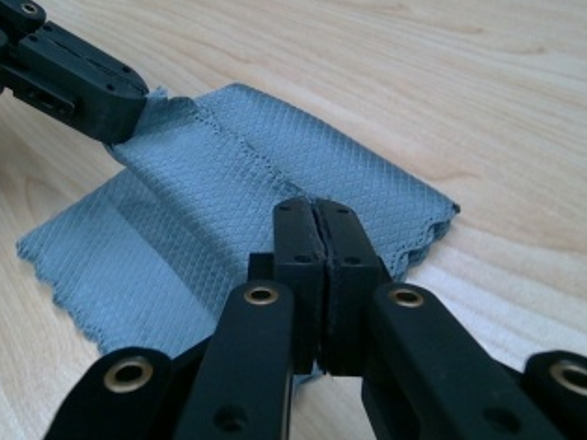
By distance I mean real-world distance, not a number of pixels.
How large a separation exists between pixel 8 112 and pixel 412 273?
0.233 meters

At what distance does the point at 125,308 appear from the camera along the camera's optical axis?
5.23 inches

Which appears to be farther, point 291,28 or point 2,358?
point 291,28

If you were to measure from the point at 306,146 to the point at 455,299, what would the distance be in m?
0.073

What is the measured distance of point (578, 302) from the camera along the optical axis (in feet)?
0.428

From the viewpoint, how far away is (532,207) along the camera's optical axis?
6.03 inches

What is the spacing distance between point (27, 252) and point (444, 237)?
161mm

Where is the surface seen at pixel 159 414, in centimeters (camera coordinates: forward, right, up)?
(4.9, -1.7, -2.4)

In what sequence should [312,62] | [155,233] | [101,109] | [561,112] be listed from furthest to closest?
1. [312,62]
2. [561,112]
3. [155,233]
4. [101,109]

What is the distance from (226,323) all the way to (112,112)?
10.5 cm

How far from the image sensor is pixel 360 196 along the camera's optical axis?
0.133m

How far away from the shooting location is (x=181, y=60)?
23.6 centimetres

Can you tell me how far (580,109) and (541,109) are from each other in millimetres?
16

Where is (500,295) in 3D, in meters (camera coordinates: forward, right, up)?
(0.134, 0.067, -0.025)

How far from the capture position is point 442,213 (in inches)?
5.55

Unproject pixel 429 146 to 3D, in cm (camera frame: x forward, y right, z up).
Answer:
(17.6, 5.8, 3.2)

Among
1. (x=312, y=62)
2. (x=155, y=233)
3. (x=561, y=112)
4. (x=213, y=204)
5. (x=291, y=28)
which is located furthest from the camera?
(x=291, y=28)

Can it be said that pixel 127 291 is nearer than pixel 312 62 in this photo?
Yes

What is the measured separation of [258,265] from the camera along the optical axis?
0.084 meters

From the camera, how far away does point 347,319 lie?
0.248 feet

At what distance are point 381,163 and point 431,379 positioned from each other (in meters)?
0.102

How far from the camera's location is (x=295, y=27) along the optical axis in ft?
0.805

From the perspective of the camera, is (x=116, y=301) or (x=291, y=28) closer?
(x=116, y=301)
